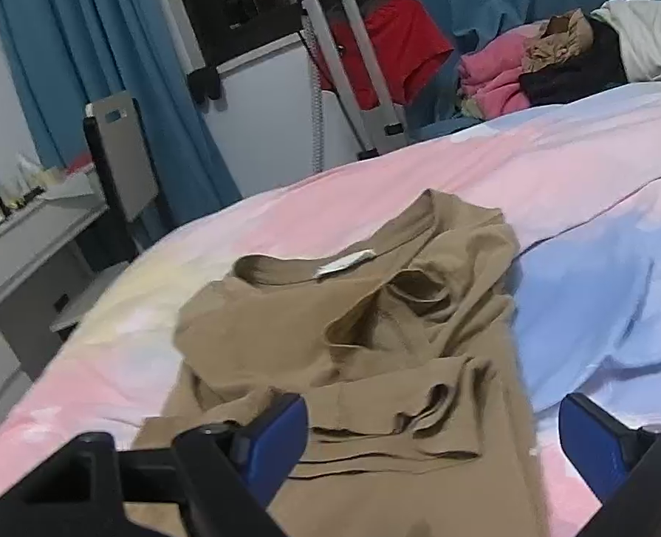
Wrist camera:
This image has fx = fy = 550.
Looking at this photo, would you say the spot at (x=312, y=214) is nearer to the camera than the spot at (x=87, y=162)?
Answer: yep
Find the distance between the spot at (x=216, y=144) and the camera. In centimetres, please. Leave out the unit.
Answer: 189
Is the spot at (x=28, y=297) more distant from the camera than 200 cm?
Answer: nope
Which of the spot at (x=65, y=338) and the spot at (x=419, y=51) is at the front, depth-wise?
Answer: spot at (x=419, y=51)
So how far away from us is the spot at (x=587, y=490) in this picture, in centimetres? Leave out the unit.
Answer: 22
